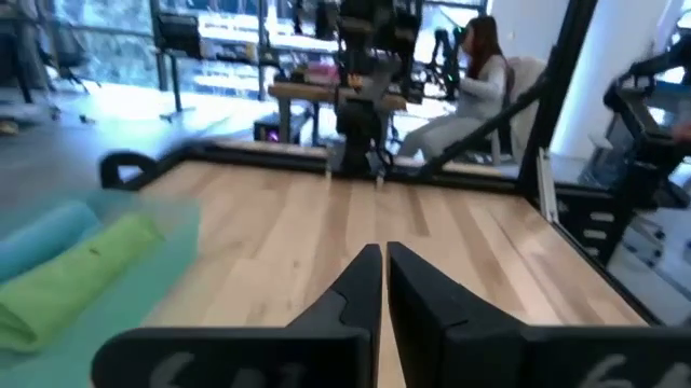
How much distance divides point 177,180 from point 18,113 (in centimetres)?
368.0

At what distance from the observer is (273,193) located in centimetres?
61.7

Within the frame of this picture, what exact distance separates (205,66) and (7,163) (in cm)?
183.2

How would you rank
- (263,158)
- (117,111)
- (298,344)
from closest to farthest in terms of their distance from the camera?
(298,344)
(263,158)
(117,111)

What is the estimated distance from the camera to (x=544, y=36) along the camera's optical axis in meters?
2.99

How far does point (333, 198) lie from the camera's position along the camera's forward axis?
63.1cm

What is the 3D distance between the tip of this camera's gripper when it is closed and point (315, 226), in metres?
0.42

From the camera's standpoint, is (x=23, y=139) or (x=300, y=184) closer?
(x=300, y=184)

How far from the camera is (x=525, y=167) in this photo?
2.566 ft

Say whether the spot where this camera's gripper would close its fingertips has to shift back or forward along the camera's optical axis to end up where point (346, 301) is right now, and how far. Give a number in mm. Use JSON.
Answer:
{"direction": "back", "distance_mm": 42}

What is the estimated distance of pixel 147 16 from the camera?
3458 mm

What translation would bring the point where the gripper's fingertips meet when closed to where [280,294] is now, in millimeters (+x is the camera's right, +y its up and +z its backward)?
(-84, -85, -266)

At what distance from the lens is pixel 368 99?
2.100ft

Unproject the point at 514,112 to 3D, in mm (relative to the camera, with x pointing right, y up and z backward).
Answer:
(363, 186, -761)

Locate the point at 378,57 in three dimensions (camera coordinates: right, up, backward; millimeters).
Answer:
(48, 224, -557)

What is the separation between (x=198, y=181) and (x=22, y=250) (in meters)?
0.29

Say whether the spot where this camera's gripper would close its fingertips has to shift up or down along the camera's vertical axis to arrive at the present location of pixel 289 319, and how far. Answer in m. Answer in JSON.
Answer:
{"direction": "down", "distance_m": 0.101}

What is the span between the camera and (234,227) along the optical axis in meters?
0.49

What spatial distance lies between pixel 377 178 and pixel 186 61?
11.287 ft

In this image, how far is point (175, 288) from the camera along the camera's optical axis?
1.187 ft

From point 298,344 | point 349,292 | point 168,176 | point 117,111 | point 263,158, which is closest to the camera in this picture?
point 298,344

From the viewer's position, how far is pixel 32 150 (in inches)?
97.05

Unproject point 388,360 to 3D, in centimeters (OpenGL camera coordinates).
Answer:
(3.6, -14.7, -31.4)

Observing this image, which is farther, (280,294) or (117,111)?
(117,111)

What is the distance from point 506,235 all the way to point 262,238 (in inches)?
15.72

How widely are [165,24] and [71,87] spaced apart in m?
1.39

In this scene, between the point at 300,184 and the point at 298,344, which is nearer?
the point at 298,344
